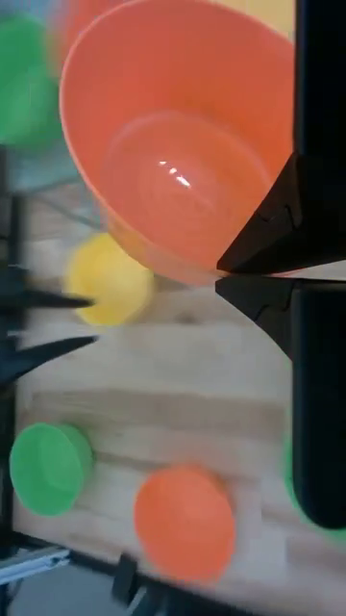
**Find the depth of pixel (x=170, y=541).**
Roughly 374 millimetres

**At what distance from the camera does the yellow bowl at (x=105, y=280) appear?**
Roughly 441 millimetres

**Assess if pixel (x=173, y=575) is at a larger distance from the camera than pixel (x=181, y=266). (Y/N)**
Y

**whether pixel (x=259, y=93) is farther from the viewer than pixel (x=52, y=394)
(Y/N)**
N

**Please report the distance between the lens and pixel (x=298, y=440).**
Roughly 35 millimetres

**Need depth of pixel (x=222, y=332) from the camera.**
Roughly 383 millimetres

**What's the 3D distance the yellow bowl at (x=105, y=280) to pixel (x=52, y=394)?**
Roughly 194 millimetres

